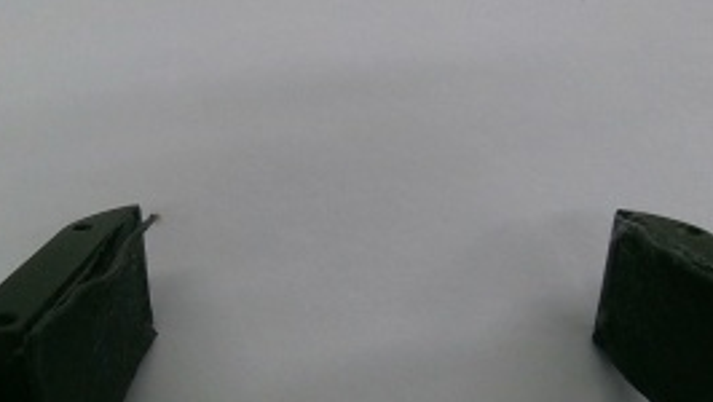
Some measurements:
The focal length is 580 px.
In this image, the depth of the spot at (x=352, y=330) is roughly 4.1 inches.
Relative to the camera, the spot at (x=440, y=381) sits at a depth of 4.0 inches.
The camera sees the spot at (x=360, y=162) at a depth of 4.9 inches.
The distance separating the spot at (x=700, y=293) and the spot at (x=272, y=196) is roughly 3.0 inches.
From the viewpoint of this photo, the spot at (x=542, y=229) is 4.6 inches away.
The spot at (x=700, y=293) has a depth from the camera of 3.0 inches.
Comparing how far the spot at (x=674, y=79) and the spot at (x=272, y=196) are from the camera, the nearer is the spot at (x=272, y=196).
A straight line from the spot at (x=542, y=229) to the spot at (x=360, y=162) would be 1.5 inches long.
